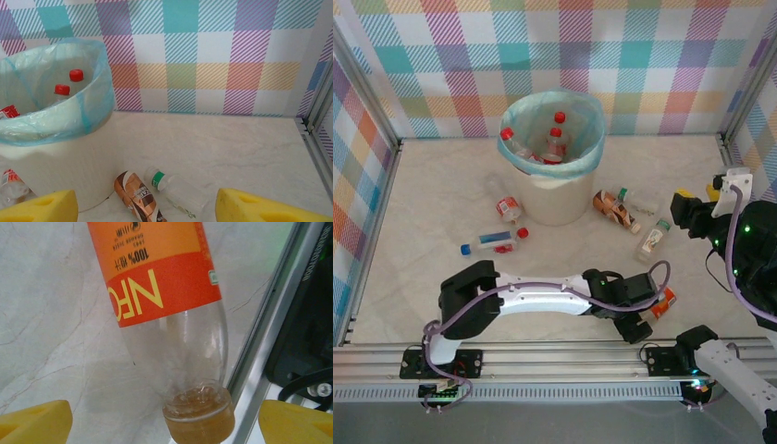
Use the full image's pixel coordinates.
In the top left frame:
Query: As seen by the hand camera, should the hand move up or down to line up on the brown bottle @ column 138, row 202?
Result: down
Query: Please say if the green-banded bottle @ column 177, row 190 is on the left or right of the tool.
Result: right
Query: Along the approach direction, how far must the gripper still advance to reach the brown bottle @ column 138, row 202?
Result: roughly 0.273 metres
